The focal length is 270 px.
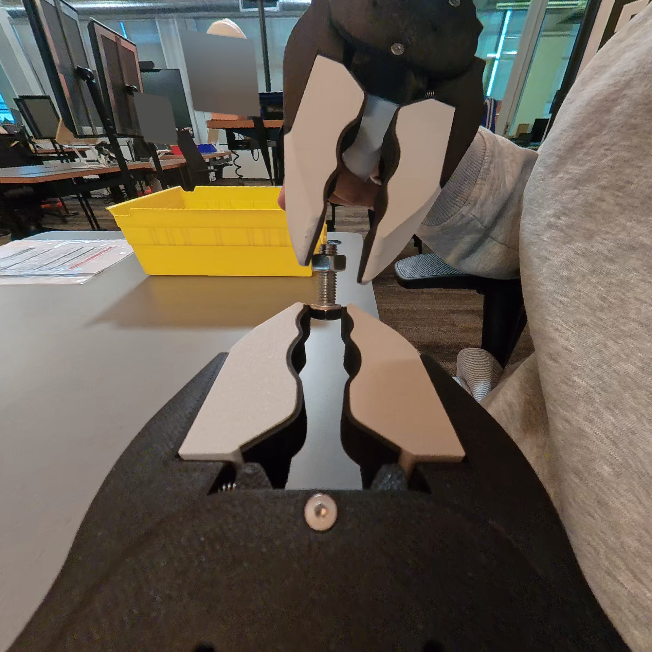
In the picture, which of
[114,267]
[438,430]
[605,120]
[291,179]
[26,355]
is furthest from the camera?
[114,267]

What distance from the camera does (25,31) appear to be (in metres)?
4.842

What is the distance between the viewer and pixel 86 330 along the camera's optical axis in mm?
316

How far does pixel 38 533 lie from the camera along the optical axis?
0.152 metres

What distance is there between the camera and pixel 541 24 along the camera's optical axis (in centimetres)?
305.3

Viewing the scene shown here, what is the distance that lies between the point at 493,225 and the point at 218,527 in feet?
1.026

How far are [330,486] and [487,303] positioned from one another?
1.045ft

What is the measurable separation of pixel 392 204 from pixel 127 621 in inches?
5.47

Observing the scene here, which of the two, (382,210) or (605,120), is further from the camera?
(605,120)

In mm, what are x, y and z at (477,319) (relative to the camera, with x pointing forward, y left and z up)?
(1666, -924, 42)

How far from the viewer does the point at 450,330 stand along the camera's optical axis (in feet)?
5.150

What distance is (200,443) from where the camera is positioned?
6.6cm

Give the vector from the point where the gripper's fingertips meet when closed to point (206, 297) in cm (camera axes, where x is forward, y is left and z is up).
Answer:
(23.8, 16.6, 3.1)

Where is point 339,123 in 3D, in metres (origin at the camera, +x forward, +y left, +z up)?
(0.121, -0.006, 0.090)

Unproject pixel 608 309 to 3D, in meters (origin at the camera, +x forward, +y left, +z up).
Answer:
(0.150, -0.155, 0.009)

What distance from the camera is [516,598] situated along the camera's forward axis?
0.040 m

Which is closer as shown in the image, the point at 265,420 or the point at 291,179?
the point at 265,420

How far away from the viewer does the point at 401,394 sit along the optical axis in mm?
79

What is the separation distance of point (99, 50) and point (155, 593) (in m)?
1.512

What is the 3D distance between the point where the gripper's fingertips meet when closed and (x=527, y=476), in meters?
0.105

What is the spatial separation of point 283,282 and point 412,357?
13.75 inches

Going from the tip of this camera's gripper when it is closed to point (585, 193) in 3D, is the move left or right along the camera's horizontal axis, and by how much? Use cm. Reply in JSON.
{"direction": "right", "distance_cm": 16.6}

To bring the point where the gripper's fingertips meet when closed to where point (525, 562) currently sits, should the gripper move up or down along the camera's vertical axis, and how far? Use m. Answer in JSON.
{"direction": "down", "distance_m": 0.047}

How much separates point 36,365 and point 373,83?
37.1 centimetres

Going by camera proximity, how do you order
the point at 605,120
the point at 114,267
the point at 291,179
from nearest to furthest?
1. the point at 291,179
2. the point at 605,120
3. the point at 114,267

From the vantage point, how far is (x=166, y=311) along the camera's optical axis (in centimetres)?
35.1

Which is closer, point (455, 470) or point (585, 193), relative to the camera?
point (455, 470)
